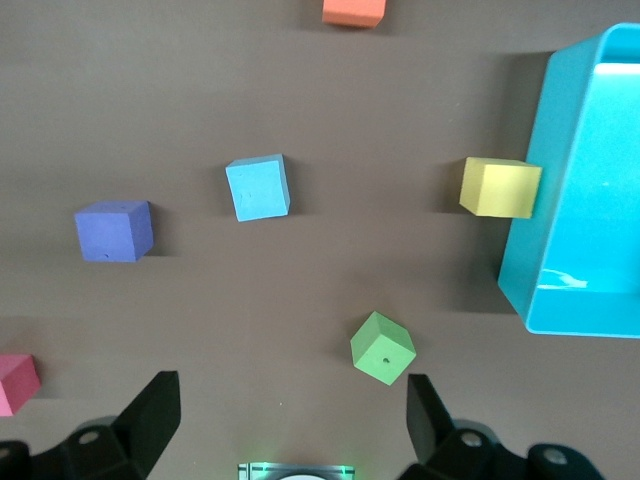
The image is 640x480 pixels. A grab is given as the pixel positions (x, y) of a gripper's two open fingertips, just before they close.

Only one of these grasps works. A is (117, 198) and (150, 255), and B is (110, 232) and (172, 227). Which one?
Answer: A

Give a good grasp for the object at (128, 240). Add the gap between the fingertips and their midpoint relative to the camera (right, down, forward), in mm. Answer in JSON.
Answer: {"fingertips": [[97, 194], [110, 262]], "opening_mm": 88, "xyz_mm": [-270, -15, 474]}

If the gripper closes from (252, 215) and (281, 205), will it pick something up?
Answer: No

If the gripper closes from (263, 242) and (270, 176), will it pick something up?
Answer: No

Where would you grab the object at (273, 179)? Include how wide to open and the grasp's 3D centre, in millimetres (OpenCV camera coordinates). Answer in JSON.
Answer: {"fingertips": [[228, 190], [293, 182]], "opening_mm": 79, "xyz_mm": [-73, -65, 460]}

